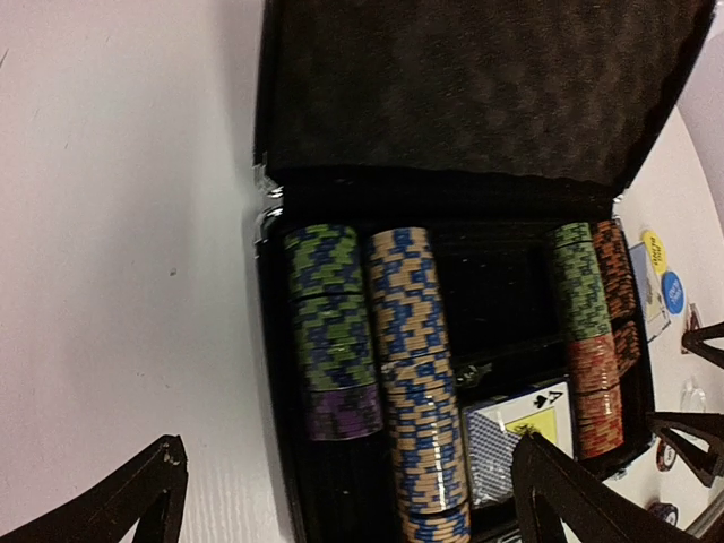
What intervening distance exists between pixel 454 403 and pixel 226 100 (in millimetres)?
242

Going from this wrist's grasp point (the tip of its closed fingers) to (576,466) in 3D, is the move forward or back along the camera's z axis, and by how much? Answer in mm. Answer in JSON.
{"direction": "back", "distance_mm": 23}

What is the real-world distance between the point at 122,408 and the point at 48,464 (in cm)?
6.5

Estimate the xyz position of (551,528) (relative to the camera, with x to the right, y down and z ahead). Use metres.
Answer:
(0.051, 0.068, 0.073)

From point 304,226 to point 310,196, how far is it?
0.70 inches

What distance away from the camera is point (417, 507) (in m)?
0.170

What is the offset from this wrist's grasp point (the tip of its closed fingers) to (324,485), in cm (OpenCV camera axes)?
(-1.4, 6.8, 9.4)

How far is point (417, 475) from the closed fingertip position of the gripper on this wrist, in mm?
102

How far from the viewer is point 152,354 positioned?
19.2 centimetres

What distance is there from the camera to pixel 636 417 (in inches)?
9.69

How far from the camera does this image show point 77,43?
0.733 feet

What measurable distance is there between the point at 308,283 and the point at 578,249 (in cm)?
19.1

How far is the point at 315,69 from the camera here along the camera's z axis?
16.5 cm

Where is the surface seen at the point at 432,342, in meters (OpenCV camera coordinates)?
(0.041, 0.039, 0.188)

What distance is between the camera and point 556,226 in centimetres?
24.8

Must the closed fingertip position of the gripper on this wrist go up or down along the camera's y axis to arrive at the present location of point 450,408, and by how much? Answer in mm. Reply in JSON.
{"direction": "down", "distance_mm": 21}

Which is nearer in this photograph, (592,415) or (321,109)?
(321,109)

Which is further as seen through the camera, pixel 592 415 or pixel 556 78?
pixel 592 415

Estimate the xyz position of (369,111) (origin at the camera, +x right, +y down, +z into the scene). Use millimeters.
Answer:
(10, -79, 189)

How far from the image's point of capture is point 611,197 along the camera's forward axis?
0.271 m

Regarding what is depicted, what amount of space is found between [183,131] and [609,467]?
0.383 m

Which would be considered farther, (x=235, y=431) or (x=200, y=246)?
(x=200, y=246)

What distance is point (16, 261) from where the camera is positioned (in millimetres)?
178

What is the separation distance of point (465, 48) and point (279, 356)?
0.182m

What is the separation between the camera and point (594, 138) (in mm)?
237
